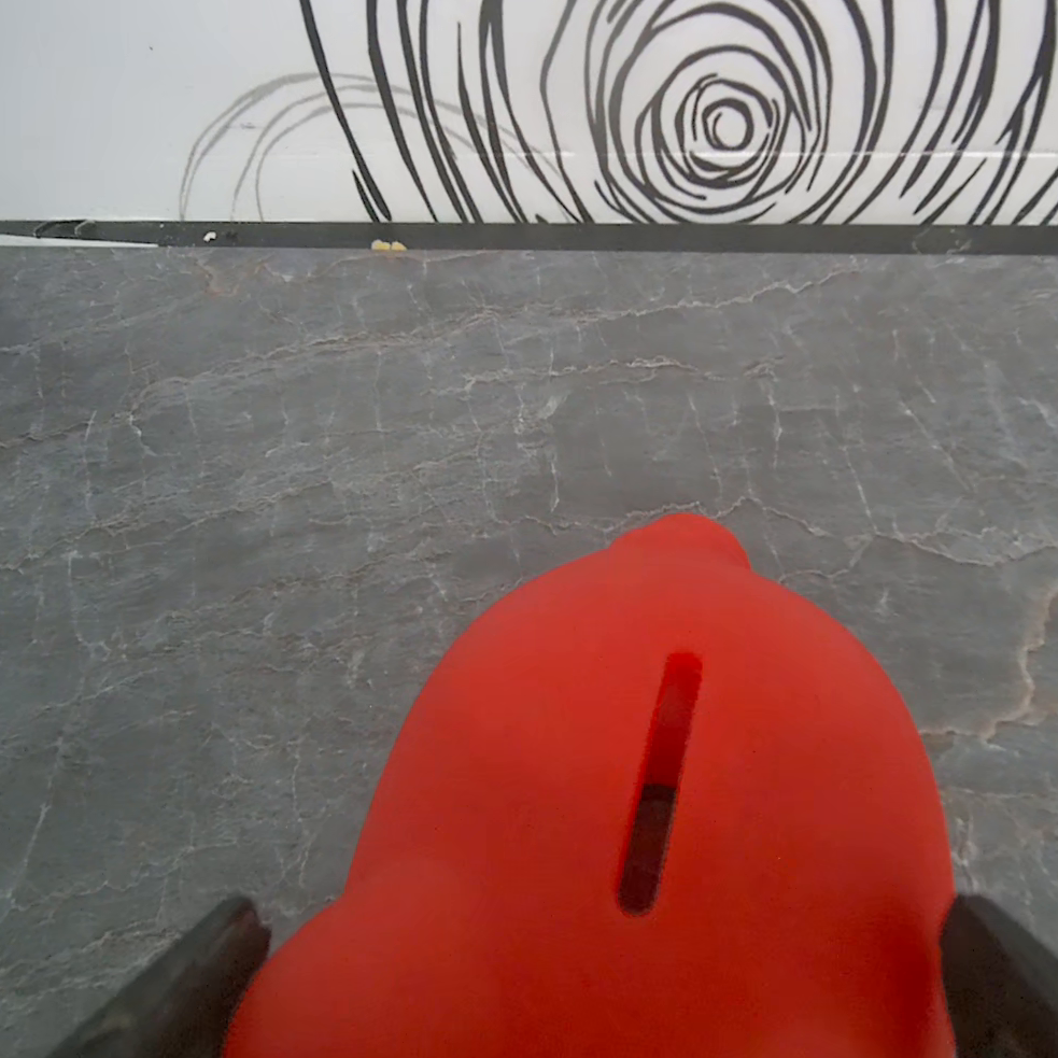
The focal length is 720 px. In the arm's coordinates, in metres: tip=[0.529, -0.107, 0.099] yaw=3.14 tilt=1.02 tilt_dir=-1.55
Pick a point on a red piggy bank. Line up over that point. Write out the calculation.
Red piggy bank: pixel (624, 943)
Spot straight below the gripper: (601, 922)
Offset right in the picture ≈ 0.003 m
Offset up in the picture ≈ -0.003 m
Picture right, in the arm's axes = (cos(yaw), sin(yaw)) = (cos(3.14), sin(3.14)) = (-1.000, 0.002)
Picture up, in the arm's axes = (-sin(yaw), cos(yaw)) = (-0.002, -1.000)
Move = offset right × picture right + offset up × picture up = 0.003 × (-1.000, 0.002) + (-0.003) × (-0.002, -1.000) = (-0.003, 0.003) m
New position = tip + move = (0.529, -0.107) + (-0.003, 0.003) = (0.526, -0.104) m
Length of the move = √((-0.003)² + 0.003²) = 0.004 m
Lined up before the move (within 0.02 m)? 0.004 < 0.02, so yes
